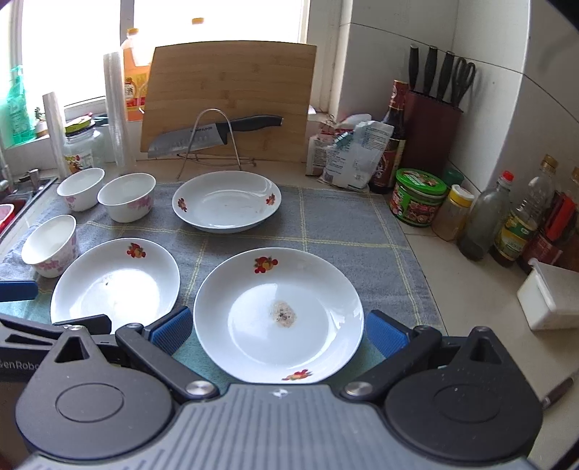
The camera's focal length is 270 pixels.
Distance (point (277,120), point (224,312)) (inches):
14.0
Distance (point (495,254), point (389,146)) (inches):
12.1
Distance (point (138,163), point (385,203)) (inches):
23.2
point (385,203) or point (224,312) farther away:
point (385,203)
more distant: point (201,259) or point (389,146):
point (389,146)
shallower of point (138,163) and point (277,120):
point (277,120)
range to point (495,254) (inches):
16.1
